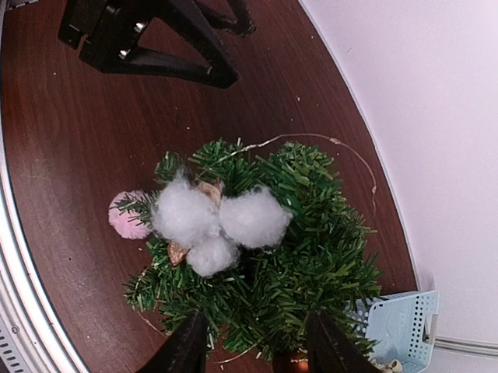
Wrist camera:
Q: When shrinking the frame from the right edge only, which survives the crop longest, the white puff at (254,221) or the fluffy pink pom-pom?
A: the fluffy pink pom-pom
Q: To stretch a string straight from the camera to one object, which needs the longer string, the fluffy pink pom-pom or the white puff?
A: the fluffy pink pom-pom
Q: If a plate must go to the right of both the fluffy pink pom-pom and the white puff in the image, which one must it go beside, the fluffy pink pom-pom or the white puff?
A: the white puff
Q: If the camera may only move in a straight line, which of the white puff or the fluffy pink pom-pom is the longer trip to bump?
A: the fluffy pink pom-pom
